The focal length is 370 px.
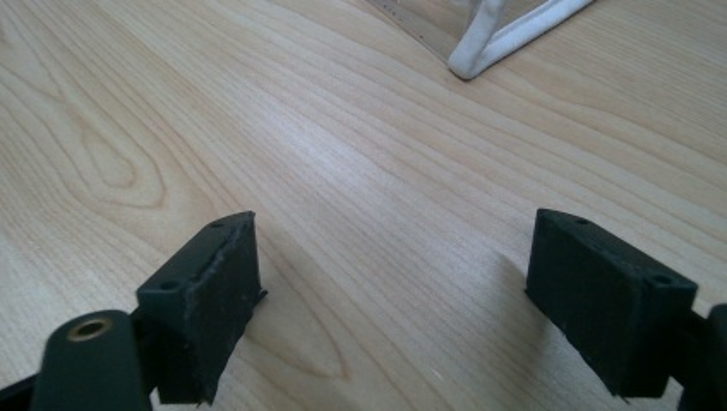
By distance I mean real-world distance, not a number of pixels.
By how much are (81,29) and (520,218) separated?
19.1cm

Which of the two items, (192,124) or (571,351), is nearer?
(571,351)

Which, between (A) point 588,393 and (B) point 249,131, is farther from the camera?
(B) point 249,131

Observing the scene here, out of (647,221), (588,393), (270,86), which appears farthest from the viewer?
(270,86)

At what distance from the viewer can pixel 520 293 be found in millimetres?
104

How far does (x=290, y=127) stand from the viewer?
0.436 feet

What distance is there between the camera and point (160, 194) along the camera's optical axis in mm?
120

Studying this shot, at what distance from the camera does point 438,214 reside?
4.56 inches

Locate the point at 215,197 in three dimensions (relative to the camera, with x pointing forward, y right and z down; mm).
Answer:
(119, -47, -3)

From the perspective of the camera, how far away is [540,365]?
9.5 centimetres

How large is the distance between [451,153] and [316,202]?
1.93 inches

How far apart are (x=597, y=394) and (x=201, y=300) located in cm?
9.5

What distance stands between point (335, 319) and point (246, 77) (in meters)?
0.10

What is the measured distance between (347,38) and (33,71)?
124mm

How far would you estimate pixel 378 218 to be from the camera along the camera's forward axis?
0.379ft

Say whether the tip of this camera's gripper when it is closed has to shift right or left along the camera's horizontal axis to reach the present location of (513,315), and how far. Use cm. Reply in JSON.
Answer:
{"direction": "right", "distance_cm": 3.2}

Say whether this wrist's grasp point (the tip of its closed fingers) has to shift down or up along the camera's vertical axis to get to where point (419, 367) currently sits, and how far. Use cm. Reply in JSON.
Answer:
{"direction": "down", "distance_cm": 3.5}

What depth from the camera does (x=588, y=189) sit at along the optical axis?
120 millimetres

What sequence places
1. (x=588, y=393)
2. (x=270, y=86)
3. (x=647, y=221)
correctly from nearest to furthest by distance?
(x=588, y=393) < (x=647, y=221) < (x=270, y=86)

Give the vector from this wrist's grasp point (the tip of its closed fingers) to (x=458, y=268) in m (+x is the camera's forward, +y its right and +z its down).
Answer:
(-0.005, 0.019, 0.012)

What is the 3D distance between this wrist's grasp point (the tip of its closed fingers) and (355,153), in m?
0.03

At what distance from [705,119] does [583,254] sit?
0.11 metres

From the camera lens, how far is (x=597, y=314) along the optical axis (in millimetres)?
68

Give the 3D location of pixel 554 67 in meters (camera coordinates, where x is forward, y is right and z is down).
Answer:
(0.148, 0.077, -0.055)

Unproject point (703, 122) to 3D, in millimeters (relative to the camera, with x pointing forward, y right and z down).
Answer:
(134, 124, -30)

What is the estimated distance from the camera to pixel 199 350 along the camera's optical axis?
0.200 feet

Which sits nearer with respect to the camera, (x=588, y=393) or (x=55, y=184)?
(x=588, y=393)
